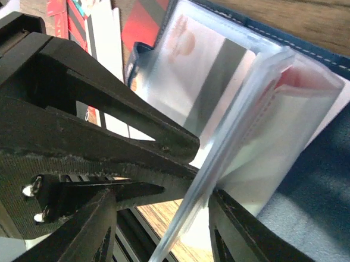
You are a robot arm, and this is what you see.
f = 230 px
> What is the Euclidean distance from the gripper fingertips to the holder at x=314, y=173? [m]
~0.064 m
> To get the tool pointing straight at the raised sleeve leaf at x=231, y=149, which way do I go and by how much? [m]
0.024 m right / 0.027 m up
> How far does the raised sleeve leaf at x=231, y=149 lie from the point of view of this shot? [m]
~0.082 m
